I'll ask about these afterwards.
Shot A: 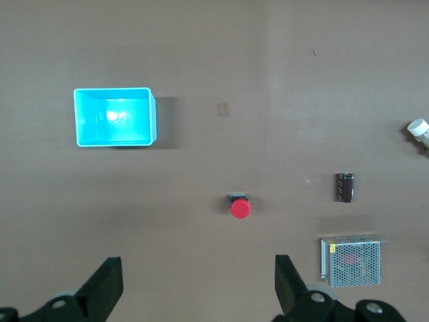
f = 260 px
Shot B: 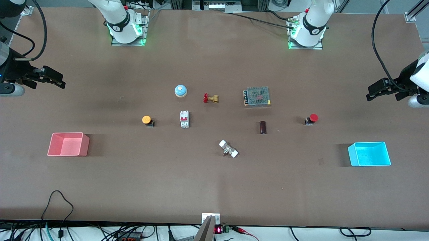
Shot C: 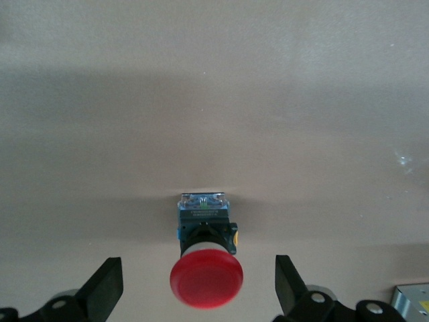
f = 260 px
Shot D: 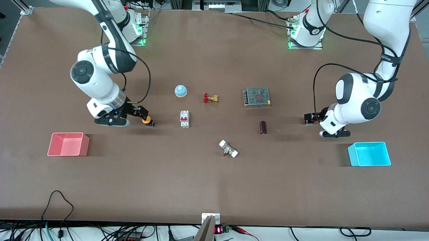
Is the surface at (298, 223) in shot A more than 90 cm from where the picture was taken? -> No
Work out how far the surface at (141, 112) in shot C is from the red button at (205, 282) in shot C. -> 11.0 cm
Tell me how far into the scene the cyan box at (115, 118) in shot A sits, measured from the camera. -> The depth is 55.6 cm.
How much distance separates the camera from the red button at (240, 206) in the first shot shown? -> 50.4 cm, roughly.
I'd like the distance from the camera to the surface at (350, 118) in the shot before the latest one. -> It's roughly 18.3 cm from the lens.
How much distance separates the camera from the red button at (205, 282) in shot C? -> Looks like 13.0 cm.
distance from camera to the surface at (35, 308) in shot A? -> Maybe 59.6 cm.
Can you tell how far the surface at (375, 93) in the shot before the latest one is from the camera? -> Maybe 17.8 cm.
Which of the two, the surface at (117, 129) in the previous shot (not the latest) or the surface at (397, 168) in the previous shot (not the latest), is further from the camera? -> The surface at (397, 168) in the previous shot (not the latest) is more distant.
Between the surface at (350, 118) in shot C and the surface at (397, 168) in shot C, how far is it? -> Close to 6.1 cm.
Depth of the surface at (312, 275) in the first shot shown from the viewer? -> 59.5 cm or so.
